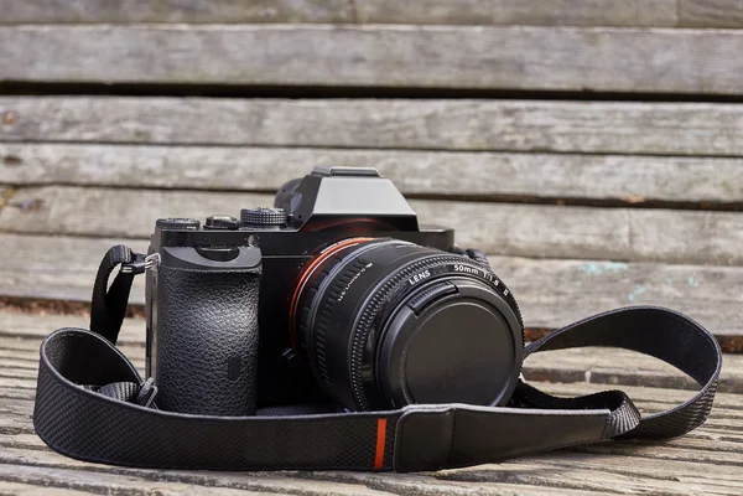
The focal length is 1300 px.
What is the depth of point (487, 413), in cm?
44.6
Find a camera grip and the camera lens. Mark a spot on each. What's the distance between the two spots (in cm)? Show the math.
Camera grip: at (207, 341), depth ~ 46.2 cm
Camera lens: at (406, 325), depth ~ 43.5 cm
Difference in the image plane ~ 7.0 cm
Depth difference = 46.2 - 43.5 = 2.7 cm
Straight-line distance = sqrt(difference in the image plane**2 + depth difference**2) = sqrt(7.0**2 + 2.7**2) = 7.5 cm
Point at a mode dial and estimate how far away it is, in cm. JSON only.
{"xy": [264, 217], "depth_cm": 50.4}
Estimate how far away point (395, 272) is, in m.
0.449
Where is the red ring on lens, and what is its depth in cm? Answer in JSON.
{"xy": [306, 277], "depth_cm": 49.5}
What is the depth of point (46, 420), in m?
0.455
